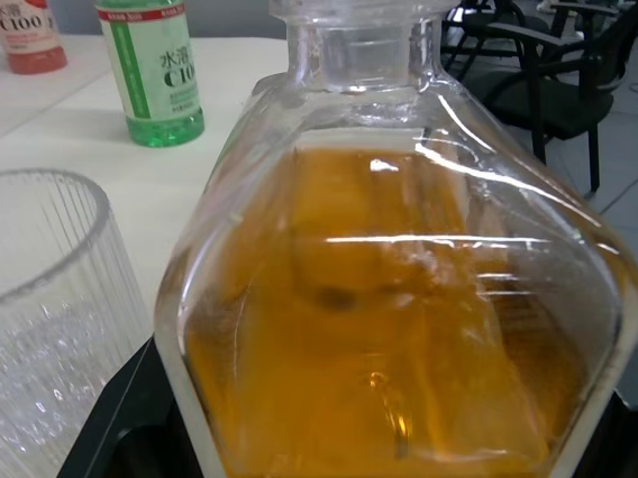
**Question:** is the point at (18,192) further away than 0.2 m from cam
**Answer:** no

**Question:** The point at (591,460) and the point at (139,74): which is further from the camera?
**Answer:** the point at (139,74)

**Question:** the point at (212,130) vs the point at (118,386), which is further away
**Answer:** the point at (212,130)

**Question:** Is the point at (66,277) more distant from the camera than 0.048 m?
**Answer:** yes

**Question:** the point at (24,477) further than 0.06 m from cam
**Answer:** yes

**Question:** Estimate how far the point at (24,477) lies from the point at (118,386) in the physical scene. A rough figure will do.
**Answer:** 0.09 m

